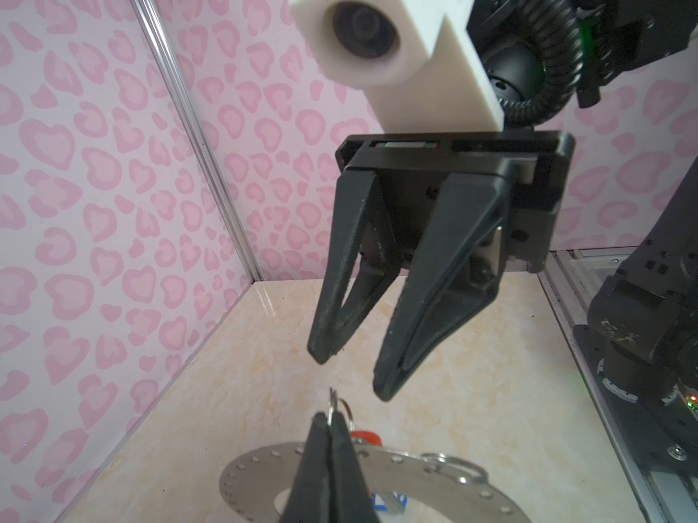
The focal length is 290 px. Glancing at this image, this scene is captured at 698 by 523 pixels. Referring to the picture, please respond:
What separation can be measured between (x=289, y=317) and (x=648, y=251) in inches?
23.03

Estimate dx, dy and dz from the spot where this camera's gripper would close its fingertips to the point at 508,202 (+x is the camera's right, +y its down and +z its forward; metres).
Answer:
(0.069, -0.072, 0.024)

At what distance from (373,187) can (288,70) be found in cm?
61.4

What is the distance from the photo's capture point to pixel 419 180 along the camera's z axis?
0.126m

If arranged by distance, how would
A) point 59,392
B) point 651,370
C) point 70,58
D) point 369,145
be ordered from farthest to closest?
point 70,58
point 59,392
point 651,370
point 369,145

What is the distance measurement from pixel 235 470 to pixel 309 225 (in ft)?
2.300

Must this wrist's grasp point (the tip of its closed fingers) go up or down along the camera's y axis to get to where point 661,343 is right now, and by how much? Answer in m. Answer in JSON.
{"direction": "down", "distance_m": 0.024}

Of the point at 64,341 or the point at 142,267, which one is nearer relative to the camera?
the point at 64,341

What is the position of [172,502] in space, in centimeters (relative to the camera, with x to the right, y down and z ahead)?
(-24.8, 31.6, 39.1)

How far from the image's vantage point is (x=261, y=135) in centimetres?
69.5

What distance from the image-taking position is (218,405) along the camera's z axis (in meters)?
0.515

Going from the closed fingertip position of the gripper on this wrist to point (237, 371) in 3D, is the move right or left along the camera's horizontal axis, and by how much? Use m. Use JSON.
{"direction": "left", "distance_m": 0.219}

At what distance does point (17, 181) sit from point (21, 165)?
0.082ft

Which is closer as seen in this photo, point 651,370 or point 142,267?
point 651,370

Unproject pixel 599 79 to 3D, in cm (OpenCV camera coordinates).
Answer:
(12.9, -8.9, 16.4)

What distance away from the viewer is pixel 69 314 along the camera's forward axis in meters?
0.451

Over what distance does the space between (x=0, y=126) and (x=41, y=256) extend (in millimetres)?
184

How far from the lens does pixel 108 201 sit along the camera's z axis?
1.709 feet

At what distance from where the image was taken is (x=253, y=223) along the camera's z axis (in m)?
0.825

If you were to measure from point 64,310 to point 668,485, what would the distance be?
31.89 inches

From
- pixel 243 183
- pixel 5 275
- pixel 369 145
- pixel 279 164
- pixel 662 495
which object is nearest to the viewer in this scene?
pixel 369 145

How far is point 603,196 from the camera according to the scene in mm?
602

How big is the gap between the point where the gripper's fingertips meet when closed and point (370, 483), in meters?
0.031

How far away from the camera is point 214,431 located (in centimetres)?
47.2

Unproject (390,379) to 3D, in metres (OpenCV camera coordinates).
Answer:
(0.014, 0.039, 0.106)

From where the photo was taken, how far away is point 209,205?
758 mm

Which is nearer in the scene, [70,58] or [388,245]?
[388,245]
